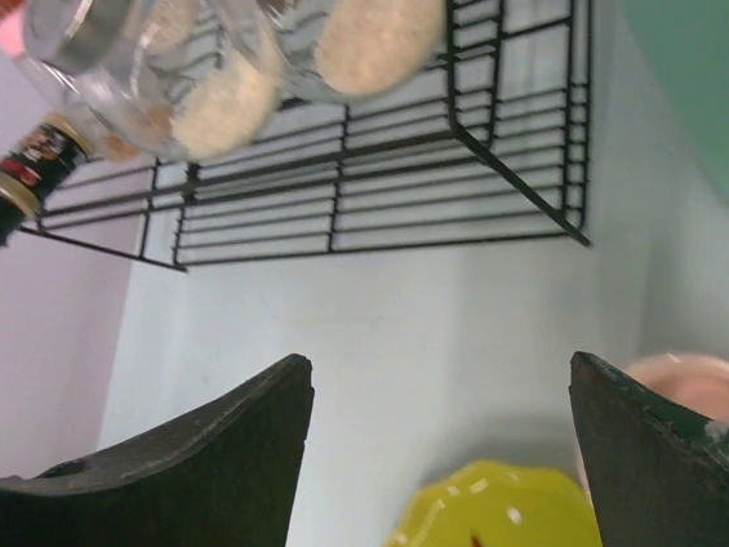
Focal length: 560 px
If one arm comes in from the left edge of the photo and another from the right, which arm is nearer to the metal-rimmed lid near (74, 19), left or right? left
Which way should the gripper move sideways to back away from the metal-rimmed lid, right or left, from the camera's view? right
